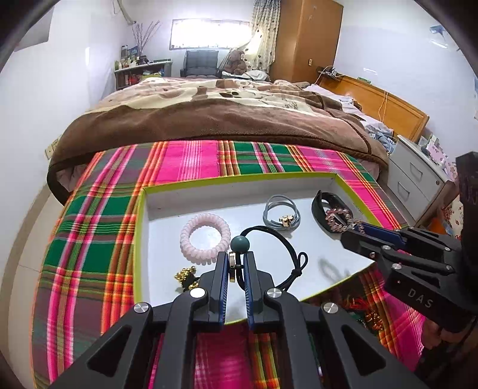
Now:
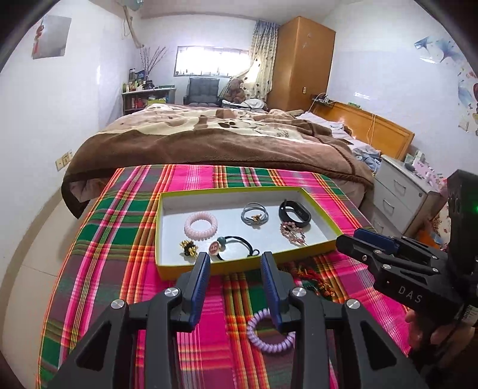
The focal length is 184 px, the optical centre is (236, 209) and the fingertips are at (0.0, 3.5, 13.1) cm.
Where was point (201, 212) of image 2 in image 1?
[204, 213]
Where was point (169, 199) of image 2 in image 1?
[157, 195]
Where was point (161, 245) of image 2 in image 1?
[146, 273]
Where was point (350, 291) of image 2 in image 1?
[394, 316]
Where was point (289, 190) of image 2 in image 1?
[320, 176]
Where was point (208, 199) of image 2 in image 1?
[214, 192]
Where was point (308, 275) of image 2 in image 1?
[355, 305]
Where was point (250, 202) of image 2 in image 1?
[273, 195]
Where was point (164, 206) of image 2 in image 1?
[150, 205]
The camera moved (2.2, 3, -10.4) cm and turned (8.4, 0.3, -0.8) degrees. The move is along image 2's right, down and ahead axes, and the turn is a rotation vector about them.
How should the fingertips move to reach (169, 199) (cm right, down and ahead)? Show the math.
In image 1: (157, 195)
Lens distortion: small
Corrected for the turn = (157, 195) rotated by (-8.4, -0.3, 0.8) degrees = (156, 221)
Disparity in y = 221 − 199 = 22 px
Pixels from centre = 221 − 209 = 12 px
Depth = (focal length × move down − pixels from centre × move ahead) ÷ disparity = (184 × 3 − 12 × (-10.4)) ÷ 22 = (552 − (-124.8)) ÷ 22 = 676.8 ÷ 22 = 30.8 cm
Right of the camera ≈ -11.8 cm
Down from the camera ≈ -1.8 cm
From the fingertips = (right, down, depth) − fingertips = (-11.8, -1.8, 30.8) − (0.0, 3.5, 13.1) = (-11.8, -5.3, 17.7) cm
Between the fingers? no
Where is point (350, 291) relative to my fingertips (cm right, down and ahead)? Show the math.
In image 1: (394, 316)
Lens distortion: too large to triangulate
Depth ≈ 21.6 cm
Right of the camera ≈ 17.0 cm
Down from the camera ≈ 12.1 cm
From the fingertips = (right, down, depth) − fingertips = (17.0, 12.1, 21.6) − (0.0, 3.5, 13.1) = (17.0, 8.6, 8.5) cm
Between the fingers? no
